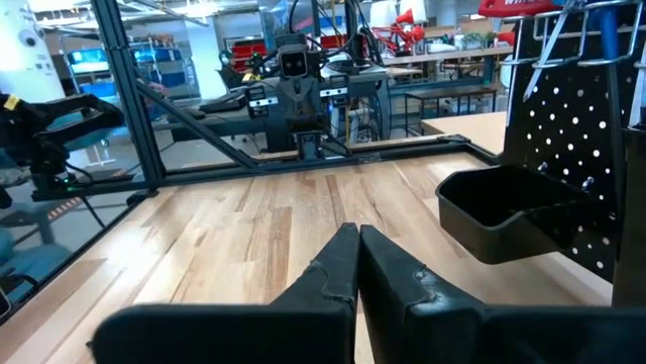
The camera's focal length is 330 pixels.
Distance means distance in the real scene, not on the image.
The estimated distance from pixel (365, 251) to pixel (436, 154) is 716 mm.
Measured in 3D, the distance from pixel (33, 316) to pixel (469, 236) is 463 mm.
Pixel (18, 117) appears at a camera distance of 693 mm.
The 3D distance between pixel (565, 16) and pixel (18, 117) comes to 958 mm.
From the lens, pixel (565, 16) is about 273 mm away.
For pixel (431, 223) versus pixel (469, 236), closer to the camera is pixel (469, 236).
